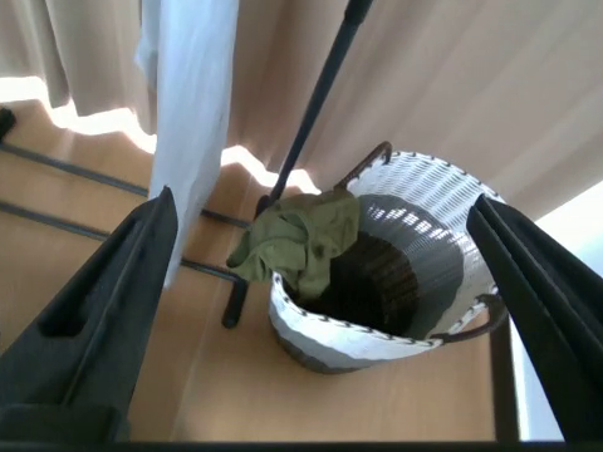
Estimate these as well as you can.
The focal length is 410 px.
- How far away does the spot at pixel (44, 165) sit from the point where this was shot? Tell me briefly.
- The spot at pixel (44, 165) sits 951 mm from the camera.
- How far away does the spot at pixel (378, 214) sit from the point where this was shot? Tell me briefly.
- The spot at pixel (378, 214) sits 971 mm from the camera.
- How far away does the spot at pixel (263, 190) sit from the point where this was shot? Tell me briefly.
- The spot at pixel (263, 190) sits 1147 mm from the camera.
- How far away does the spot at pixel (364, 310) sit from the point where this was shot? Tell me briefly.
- The spot at pixel (364, 310) sits 1039 mm from the camera.
